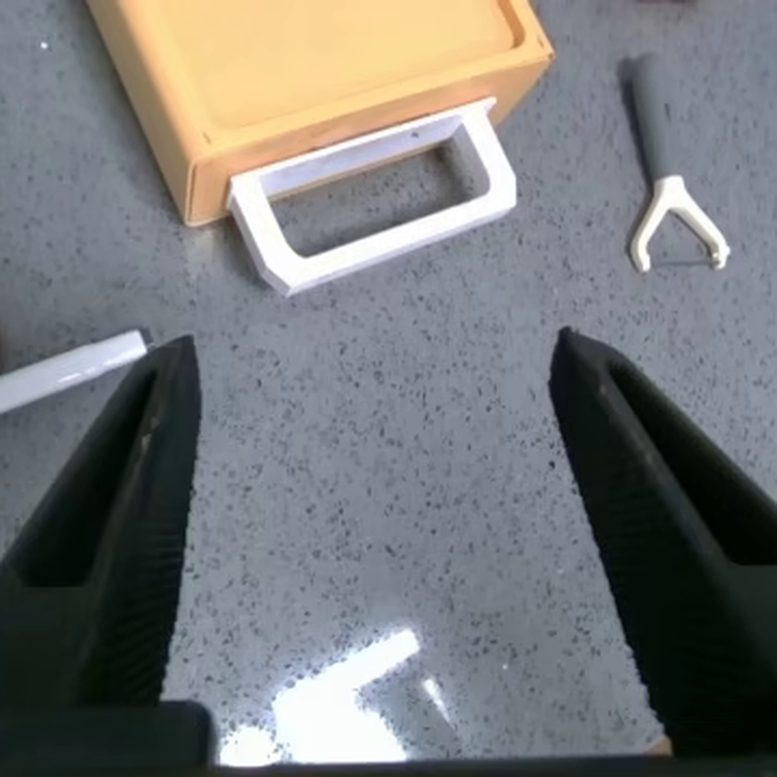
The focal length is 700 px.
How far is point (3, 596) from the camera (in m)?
0.08
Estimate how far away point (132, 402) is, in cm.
10.9
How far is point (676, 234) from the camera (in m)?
0.43
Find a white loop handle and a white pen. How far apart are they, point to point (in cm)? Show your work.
White loop handle: at (292, 270), depth: about 33.1 cm
White pen: at (52, 376), depth: about 32.5 cm
Gap across the image: about 12.2 cm
Depth gap = 33.1 - 32.5 = 0.6 cm
Distance = sqrt(gap across the image^2 + depth gap^2) = sqrt(12.2^2 + 0.6^2) = 12.2 cm
